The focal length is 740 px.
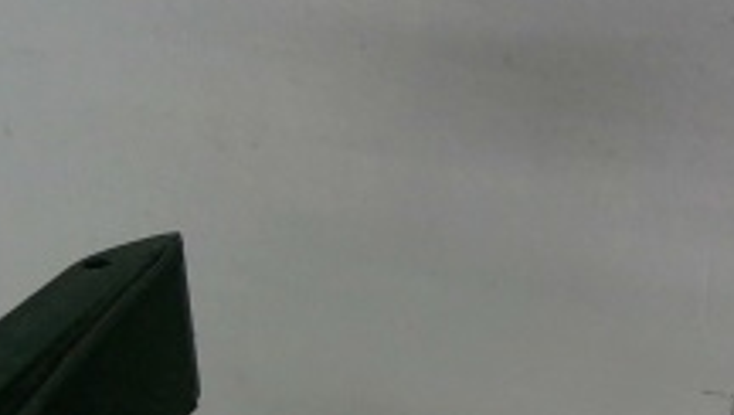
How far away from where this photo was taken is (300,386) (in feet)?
0.584

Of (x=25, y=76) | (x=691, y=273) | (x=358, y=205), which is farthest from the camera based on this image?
(x=25, y=76)

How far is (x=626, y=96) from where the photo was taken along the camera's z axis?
5.32 inches

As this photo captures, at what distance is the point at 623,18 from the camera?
0.132 m

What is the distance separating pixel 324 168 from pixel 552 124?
0.163 feet

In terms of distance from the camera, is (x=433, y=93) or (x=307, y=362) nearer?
(x=433, y=93)

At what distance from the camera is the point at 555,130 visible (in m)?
0.142

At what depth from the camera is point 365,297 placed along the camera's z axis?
166 mm

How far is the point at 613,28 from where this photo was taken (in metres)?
0.133

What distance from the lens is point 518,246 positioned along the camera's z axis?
15.0 cm

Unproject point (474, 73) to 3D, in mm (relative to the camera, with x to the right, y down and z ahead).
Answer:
(21, -26, 145)

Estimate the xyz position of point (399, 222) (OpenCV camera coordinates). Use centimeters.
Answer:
(0.7, 0.3, 15.8)

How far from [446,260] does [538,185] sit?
2.6cm

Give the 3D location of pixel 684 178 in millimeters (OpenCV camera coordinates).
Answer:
(61, -6, 135)

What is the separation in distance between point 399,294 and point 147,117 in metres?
0.069

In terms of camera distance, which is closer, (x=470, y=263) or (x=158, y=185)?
(x=470, y=263)

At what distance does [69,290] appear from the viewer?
84mm

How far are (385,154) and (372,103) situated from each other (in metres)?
0.011

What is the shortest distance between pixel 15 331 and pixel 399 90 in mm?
92

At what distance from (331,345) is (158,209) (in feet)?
0.168

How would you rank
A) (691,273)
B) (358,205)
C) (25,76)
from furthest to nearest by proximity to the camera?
1. (25,76)
2. (358,205)
3. (691,273)

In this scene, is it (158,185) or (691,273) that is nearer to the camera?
(691,273)

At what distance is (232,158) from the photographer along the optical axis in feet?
0.553
